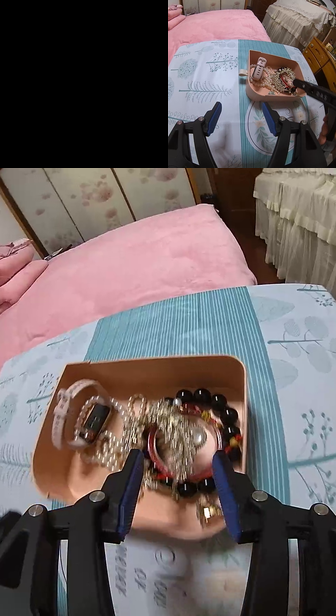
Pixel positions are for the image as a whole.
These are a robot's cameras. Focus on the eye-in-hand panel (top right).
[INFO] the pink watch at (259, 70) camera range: 18.2 cm
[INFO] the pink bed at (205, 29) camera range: 53.0 cm
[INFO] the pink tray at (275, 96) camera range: 16.4 cm
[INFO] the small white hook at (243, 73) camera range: 19.2 cm
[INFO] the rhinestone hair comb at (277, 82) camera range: 22.1 cm
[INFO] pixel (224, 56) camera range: 24.5 cm
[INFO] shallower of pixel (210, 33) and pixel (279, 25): pixel (210, 33)
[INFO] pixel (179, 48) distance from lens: 22.7 cm
